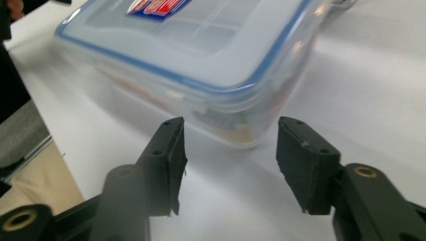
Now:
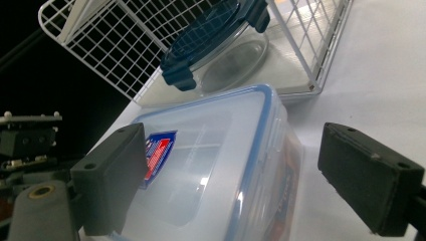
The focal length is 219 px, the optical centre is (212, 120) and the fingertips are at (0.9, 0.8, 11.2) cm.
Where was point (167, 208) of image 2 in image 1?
[190, 40]
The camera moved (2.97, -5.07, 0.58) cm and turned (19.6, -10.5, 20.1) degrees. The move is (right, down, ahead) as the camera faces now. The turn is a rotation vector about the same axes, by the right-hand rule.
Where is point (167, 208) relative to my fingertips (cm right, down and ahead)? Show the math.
Same point in image 1: (190, 40)
Lens distortion: small
Without the rotation = (190, 40) rotated by (-19.6, 10.5, -20.1) degrees = (218, 122)
Shift in y = 122 - 208 = -86 px
Pixels from centre = 122 - 120 = 2 px
Depth = (focal length * move down - pixels from centre * move ahead) / shift = (219 * (-5.07) - 2 * 0.58) / (-86) = (-1110.33 - 1.16) / (-86) = -1111.49 / (-86) = 12.9 cm
Right of the camera = (x - centre x) * depth / focal length = (167 - 212) * 12.9 / 219 = -2.7 cm
Down from the camera = (y - centre y) * depth / focal length = (208 - 120) * 12.9 / 219 = 5.2 cm
From the fingertips = (right, down, depth) - fingertips = (-2.7, 5.2, 12.9) - (0.9, 0.8, 11.2) = (-3.6, 4.4, 1.7) cm
Would the fingertips close on that exact spot? no
